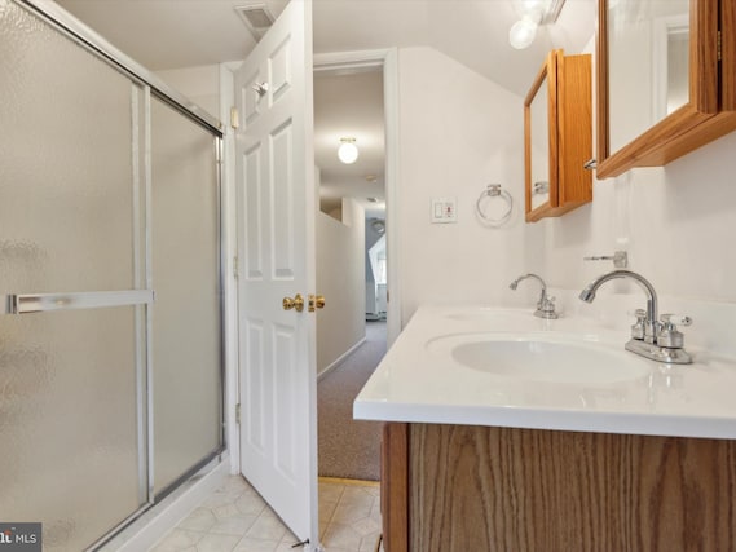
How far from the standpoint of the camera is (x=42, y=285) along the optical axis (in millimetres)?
1029

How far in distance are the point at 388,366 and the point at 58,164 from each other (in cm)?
122

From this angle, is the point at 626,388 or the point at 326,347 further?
the point at 326,347

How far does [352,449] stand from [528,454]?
66.5 inches

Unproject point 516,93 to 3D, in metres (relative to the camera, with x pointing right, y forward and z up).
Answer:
(0.69, 1.62, 0.84)

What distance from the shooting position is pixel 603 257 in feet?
3.37

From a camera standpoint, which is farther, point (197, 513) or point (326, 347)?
point (326, 347)

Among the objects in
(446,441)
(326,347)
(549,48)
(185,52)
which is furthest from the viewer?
(326,347)

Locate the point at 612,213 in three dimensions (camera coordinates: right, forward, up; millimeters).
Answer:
(744, 1071, 189)

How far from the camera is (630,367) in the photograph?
653mm

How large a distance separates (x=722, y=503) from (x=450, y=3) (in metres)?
1.65

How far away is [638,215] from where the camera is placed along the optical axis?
936 mm

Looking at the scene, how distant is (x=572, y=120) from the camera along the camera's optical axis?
115cm

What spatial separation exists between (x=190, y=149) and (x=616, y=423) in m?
1.81

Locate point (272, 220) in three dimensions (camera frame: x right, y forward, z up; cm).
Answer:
(-39, 142, 23)

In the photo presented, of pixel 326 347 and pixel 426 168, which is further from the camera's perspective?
pixel 326 347

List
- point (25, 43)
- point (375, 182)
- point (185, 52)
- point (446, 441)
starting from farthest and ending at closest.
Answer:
point (375, 182) > point (185, 52) > point (25, 43) > point (446, 441)

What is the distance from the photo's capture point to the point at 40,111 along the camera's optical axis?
3.40 ft

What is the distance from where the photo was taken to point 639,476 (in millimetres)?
420

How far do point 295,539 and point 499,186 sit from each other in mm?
1672

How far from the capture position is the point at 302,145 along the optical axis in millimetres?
1193

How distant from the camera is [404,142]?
66.7 inches

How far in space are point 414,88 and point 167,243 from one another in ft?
4.40
